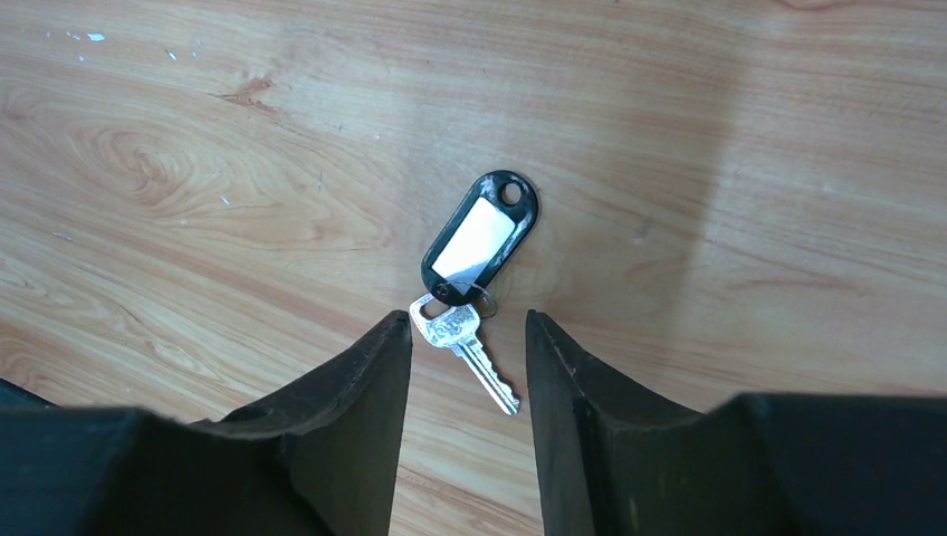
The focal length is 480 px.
the oblong black plastic tag len: 4.8 centimetres
distance camera to the oblong black plastic tag: 14.8 centimetres
the oblong black plastic tag width: 2.2 centimetres
sensor-to-key seen at 448,329 distance: 16.2 centimetres
